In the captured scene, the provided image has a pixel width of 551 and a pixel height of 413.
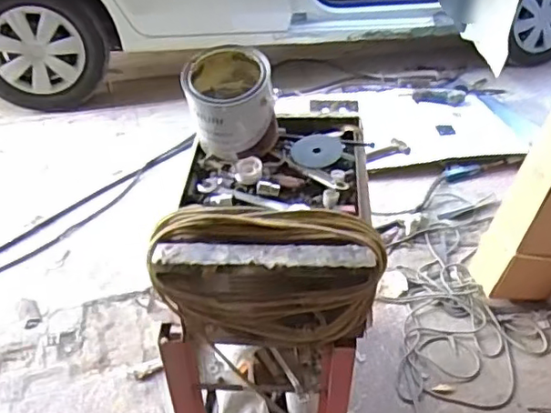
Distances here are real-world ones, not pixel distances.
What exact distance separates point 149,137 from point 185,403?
161.4cm

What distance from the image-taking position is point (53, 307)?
6.379ft

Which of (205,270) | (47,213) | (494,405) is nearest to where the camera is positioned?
(205,270)

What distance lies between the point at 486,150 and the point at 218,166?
183.3 cm

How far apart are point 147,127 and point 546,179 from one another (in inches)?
69.48

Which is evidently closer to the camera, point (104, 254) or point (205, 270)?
point (205, 270)

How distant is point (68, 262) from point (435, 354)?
1274mm

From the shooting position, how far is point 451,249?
2.15 m

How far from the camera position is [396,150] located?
100.50 inches

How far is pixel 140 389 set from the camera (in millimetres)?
1722

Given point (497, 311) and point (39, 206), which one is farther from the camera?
point (39, 206)

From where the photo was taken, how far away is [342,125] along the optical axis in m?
1.15

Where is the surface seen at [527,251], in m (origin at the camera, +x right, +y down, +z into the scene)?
(0.785, 0.140, 1.777)

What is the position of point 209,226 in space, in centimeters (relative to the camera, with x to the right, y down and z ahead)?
(-10.2, 3.2, 93.6)

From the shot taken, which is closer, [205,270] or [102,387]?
[205,270]

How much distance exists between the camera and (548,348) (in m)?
1.80

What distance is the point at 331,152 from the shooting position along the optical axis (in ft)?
3.59

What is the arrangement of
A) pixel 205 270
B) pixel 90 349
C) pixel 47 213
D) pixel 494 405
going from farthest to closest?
pixel 47 213, pixel 90 349, pixel 494 405, pixel 205 270

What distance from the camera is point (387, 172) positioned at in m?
2.58

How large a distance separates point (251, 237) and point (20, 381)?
3.833ft

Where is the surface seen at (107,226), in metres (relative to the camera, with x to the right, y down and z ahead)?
(-0.616, 0.072, 2.228)

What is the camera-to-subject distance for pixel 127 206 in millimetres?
2316

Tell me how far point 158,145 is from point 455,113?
4.615ft
